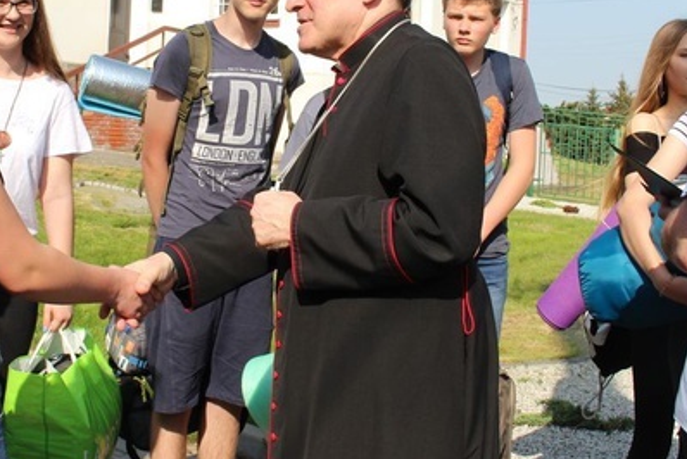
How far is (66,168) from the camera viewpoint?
3.74m

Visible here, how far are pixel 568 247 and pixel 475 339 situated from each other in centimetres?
1036

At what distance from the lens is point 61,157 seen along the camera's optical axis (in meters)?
3.74

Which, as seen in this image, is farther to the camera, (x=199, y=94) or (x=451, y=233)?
(x=199, y=94)

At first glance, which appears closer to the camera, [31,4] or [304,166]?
[304,166]

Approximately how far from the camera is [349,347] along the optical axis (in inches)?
91.6

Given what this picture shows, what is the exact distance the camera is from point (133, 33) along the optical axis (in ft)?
67.2

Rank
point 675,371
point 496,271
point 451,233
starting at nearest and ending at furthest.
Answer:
point 451,233 → point 675,371 → point 496,271

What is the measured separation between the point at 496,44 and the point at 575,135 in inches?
194

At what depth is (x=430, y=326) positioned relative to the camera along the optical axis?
2319mm

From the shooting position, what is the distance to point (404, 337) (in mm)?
2310

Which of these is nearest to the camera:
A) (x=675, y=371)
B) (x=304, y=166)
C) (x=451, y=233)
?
(x=451, y=233)

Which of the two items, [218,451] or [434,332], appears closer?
[434,332]

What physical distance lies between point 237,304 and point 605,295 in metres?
1.38

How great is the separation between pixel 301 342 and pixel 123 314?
48cm

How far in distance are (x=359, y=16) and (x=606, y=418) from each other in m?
4.06

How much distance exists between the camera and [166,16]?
20.3m

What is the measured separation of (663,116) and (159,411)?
2.29 metres

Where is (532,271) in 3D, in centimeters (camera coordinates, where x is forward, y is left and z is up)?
(1045, -192, -42)

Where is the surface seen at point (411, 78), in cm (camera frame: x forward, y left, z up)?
(230, -16, 35)

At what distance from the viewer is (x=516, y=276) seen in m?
10.2

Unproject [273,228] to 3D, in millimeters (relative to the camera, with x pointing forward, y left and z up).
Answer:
(2362, 167, 2)

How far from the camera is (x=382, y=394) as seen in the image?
2.30 meters
